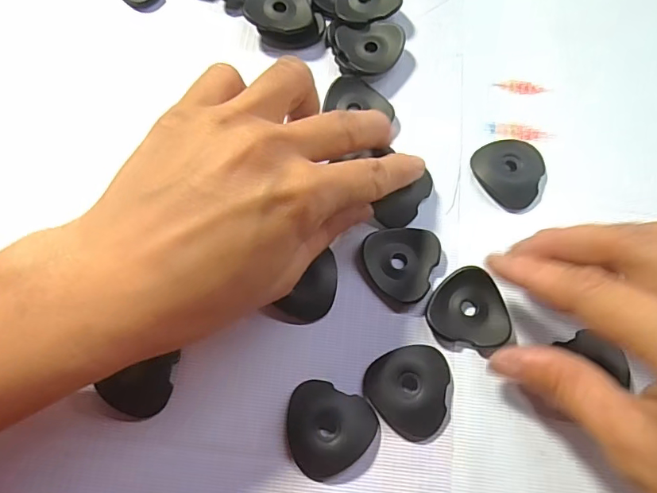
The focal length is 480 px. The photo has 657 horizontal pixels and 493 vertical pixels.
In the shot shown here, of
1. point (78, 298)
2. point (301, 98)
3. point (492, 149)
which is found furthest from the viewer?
point (492, 149)

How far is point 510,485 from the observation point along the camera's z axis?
191 mm

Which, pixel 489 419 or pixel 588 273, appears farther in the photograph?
pixel 489 419

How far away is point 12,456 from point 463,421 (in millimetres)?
181

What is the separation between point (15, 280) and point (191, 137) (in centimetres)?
6.7

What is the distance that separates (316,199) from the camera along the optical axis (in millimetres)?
158

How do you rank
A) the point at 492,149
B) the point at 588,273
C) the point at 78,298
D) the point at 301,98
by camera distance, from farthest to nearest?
1. the point at 492,149
2. the point at 301,98
3. the point at 588,273
4. the point at 78,298

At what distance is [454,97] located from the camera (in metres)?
0.254

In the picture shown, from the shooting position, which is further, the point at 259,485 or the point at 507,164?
the point at 507,164

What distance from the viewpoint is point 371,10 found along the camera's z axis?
260 millimetres

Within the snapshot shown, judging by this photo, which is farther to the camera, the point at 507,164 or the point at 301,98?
the point at 507,164

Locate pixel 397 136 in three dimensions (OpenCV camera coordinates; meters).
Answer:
(0.035, -0.056, 0.242)

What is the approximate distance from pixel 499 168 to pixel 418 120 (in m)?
0.048

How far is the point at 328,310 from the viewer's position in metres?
0.209

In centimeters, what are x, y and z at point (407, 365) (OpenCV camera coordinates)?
(3.3, 4.9, 19.9)

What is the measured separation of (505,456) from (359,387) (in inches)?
2.54

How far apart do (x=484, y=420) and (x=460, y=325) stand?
0.129ft

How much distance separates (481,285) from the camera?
215 mm

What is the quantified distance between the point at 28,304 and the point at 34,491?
97 millimetres

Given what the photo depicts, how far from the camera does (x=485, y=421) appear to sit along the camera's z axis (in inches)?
7.78

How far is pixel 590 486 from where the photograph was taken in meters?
0.190

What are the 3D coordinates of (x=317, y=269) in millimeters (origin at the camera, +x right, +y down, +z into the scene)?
(-5, 10, 212)

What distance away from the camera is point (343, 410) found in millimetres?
193
